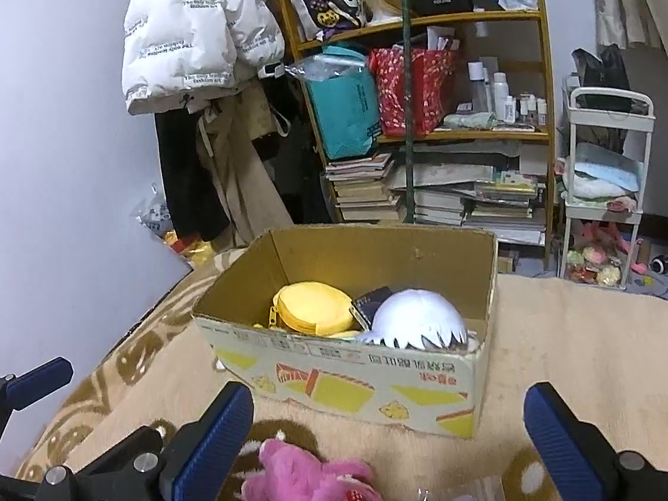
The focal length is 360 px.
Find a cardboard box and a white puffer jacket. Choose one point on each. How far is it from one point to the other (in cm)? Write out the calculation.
Cardboard box: pixel (418, 390), depth ~ 24.4 cm
White puffer jacket: pixel (199, 24), depth ~ 59.8 cm
Gap across the image ~ 82.8 cm
Depth gap = 59.8 - 24.4 = 35.4 cm
Total distance = sqrt(gap across the image**2 + depth gap**2) = sqrt(82.8**2 + 35.4**2) = 90.0 cm
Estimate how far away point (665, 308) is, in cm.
33.7
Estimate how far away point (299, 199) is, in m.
1.268
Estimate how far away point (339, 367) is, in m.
0.254
